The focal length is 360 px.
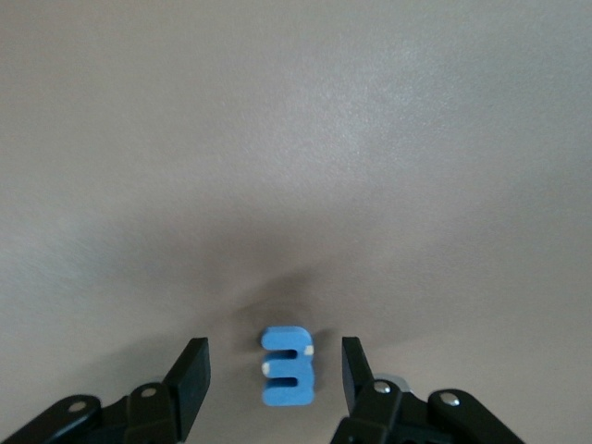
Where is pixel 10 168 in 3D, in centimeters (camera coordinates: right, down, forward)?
(-13.1, -2.5, 16.1)

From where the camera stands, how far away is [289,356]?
17.0 cm

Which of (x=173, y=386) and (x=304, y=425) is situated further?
(x=304, y=425)

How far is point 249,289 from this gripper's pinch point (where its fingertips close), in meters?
0.031

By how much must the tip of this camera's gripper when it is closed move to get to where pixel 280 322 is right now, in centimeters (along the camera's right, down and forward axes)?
(0.2, -1.2, 0.8)

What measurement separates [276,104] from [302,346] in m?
0.112

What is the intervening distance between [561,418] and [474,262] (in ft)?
0.311

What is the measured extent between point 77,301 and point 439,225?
175 millimetres

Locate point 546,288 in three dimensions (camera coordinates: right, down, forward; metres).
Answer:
(0.122, 0.032, 0.174)

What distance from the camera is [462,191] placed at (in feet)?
0.552

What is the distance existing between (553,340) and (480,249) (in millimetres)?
61

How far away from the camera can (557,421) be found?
0.181 meters

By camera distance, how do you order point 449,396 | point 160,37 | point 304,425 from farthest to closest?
1. point 304,425
2. point 160,37
3. point 449,396

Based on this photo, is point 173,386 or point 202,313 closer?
point 173,386

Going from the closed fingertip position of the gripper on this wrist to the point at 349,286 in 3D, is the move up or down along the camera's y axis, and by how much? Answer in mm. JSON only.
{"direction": "up", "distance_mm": 30}

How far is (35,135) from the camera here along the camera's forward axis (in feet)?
0.525

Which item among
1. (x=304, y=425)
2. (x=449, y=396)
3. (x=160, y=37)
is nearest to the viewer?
(x=449, y=396)

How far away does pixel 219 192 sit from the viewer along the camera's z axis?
0.165m

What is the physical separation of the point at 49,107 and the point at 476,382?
0.791ft

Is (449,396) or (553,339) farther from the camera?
(553,339)

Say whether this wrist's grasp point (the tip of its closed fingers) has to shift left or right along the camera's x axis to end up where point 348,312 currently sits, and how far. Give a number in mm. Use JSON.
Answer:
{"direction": "right", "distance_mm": 35}

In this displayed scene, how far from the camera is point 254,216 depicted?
6.56 inches

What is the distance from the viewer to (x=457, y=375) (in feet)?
0.581

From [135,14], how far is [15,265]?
0.419 feet

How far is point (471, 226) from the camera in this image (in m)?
0.170

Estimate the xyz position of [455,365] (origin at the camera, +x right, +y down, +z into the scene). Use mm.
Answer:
(78, 71, 177)

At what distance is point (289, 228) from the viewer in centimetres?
16.8
